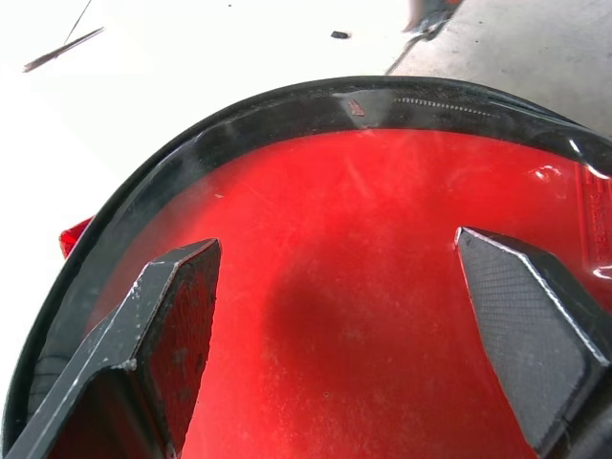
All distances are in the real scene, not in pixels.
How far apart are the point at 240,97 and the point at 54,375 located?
4.98 inches

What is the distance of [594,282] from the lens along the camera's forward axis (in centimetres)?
9.8

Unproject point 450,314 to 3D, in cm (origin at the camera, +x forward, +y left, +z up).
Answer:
(10.0, -3.9, -2.3)

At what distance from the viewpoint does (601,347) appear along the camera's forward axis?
5.5cm

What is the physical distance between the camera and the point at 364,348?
99 mm

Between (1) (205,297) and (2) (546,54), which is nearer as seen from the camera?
(1) (205,297)

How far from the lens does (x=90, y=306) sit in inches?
4.21

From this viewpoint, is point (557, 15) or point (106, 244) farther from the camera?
point (557, 15)

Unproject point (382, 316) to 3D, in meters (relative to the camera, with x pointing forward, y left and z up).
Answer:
(0.103, -0.021, -0.024)

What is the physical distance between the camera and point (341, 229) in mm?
119

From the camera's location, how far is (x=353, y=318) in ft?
0.342

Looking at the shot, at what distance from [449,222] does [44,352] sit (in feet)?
0.386

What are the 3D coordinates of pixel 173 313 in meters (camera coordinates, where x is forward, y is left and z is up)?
(0.066, 0.024, -0.015)

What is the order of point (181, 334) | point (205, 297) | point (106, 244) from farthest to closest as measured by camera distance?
point (106, 244), point (205, 297), point (181, 334)

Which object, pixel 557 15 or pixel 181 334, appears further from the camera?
pixel 557 15

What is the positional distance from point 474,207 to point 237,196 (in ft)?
0.252

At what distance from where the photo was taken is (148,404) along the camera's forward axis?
5.9cm

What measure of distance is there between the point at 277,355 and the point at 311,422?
1.9 centimetres

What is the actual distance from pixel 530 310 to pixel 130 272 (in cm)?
10.8

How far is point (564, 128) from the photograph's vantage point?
0.115m

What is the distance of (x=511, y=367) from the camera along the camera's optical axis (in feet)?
0.250

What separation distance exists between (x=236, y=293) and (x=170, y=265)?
4.1 centimetres

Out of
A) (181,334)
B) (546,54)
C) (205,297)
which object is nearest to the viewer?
(181,334)
